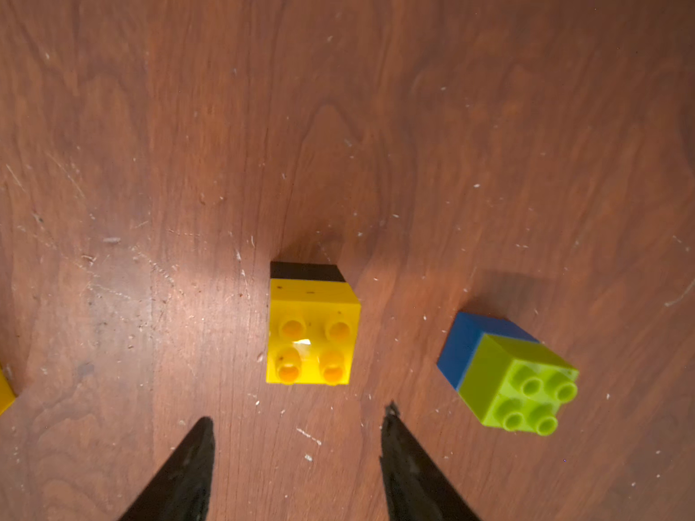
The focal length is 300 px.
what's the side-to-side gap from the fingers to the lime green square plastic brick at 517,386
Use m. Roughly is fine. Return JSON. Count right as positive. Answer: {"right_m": 0.08}
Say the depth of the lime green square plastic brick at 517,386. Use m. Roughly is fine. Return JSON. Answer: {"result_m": 0.12}
